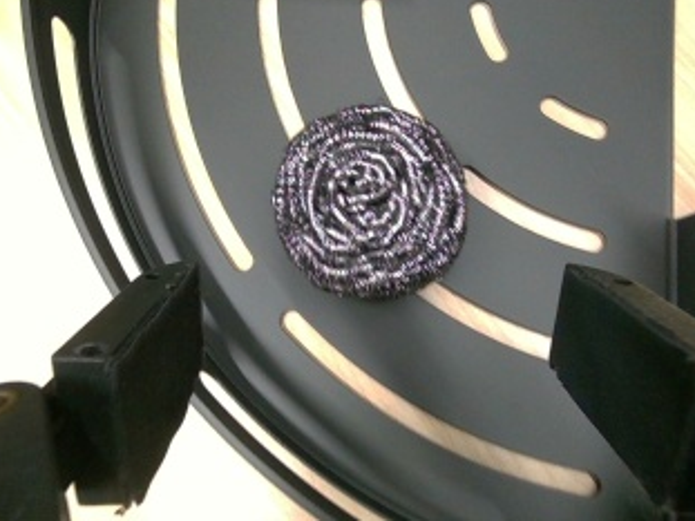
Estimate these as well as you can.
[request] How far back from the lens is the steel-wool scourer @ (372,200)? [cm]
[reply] ~13.6 cm
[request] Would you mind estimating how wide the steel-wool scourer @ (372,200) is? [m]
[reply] ~0.055 m
